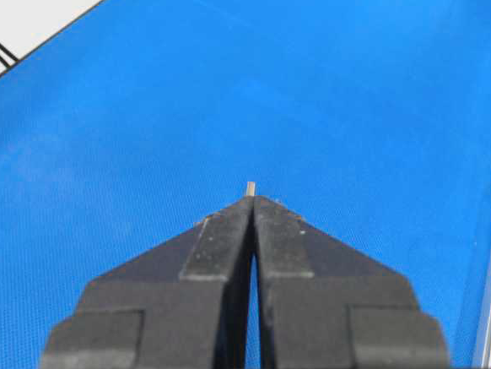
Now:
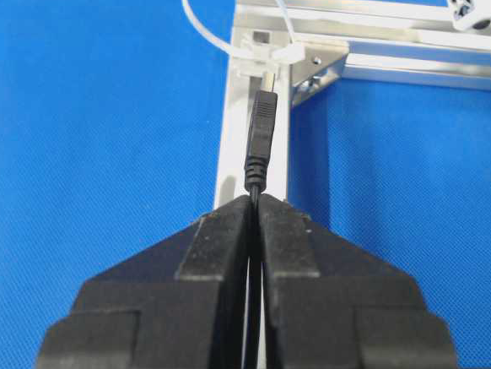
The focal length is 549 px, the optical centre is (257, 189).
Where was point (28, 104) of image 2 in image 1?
[331, 173]
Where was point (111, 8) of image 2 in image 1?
[405, 120]
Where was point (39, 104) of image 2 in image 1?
[340, 177]
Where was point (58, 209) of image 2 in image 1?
hidden
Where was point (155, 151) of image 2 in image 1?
[432, 254]
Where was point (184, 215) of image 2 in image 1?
[453, 321]
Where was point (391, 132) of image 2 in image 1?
out of view
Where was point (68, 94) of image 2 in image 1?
[365, 177]
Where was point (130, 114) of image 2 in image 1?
[414, 214]
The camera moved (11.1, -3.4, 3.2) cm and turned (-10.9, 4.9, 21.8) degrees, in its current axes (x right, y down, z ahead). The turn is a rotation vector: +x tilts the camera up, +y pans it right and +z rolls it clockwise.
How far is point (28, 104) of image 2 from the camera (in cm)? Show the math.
In image 1: (331, 173)
Lens distortion: small
Without the rotation = (331, 173) rotated by (10.9, -4.9, -21.8) degrees = (255, 51)
Disparity in x = 255 - 28 = 227 px
Pixels from centre = 255 - 257 = -2 px
Depth = (focal length × move right - pixels from centre × move ahead) / disparity = (549 × 11.1 - (-2) × 3.2) / 227 = (6093.9 - (-6.4)) / 227 = 6100.3 / 227 = 26.9 cm
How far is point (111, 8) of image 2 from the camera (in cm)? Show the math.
In image 1: (405, 120)
Lens distortion: small
Without the rotation = (405, 120) rotated by (10.9, -4.9, -21.8) degrees = (306, -29)
Disparity in x = 306 - 111 = 195 px
Pixels from centre = 306 - 257 = 49 px
Depth = (focal length × move right - pixels from centre × move ahead) / disparity = (549 × 11.1 - 49 × 3.2) / 195 = (6093.9 - 156.8) / 195 = 5937.1 / 195 = 30.4 cm
